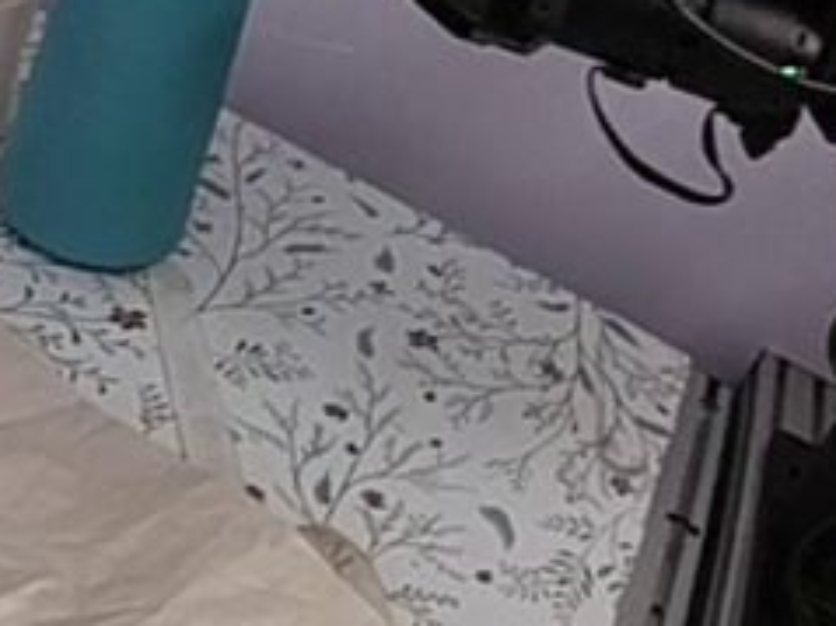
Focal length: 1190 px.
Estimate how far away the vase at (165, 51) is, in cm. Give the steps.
True size: about 8.5 cm
Edges: (51, 16), (228, 71)
Size in the image = sqrt((228 - 51)^2 + (71 - 16)^2) = 185 px
Depth = focal length * true size / size in the image = 1190 * 8.5 / 185 = 54.7 cm
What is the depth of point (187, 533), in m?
0.400
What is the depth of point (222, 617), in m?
0.369
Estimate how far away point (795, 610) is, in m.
0.506
